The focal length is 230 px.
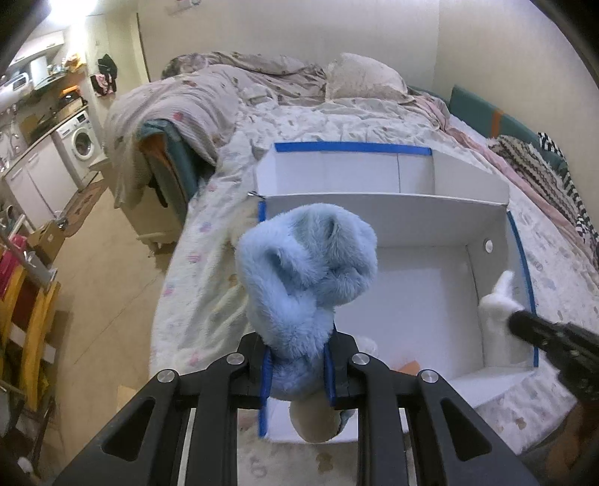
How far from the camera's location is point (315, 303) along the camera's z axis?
93mm

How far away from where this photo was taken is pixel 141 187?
51.0cm

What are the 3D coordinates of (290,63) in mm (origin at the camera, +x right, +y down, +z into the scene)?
(-43, -1168, 1052)

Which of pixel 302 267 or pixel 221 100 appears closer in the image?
pixel 302 267

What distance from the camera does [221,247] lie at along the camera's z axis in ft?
1.25

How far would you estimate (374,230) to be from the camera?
0.29 meters

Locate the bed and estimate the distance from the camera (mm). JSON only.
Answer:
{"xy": [232, 292], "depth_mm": 342}

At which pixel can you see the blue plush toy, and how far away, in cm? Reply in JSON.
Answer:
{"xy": [303, 273], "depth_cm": 8.8}

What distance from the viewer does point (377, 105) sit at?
0.81 metres

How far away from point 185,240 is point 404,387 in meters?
0.41

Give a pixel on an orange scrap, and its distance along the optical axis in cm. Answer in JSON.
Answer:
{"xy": [410, 366], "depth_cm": 25.4}

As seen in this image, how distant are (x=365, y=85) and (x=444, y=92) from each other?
0.92m

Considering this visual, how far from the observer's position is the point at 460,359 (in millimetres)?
258

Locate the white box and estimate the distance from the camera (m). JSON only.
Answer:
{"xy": [419, 284], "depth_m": 0.307}

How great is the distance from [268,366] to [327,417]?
1.50 inches

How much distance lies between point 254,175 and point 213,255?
0.20 meters

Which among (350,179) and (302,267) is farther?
(350,179)

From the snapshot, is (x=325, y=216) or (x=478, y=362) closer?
(x=325, y=216)

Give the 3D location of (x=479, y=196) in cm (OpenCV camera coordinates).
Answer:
(29.7, -9.6, 28.1)

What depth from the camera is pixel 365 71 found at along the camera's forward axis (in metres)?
0.83

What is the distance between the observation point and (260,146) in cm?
55.6
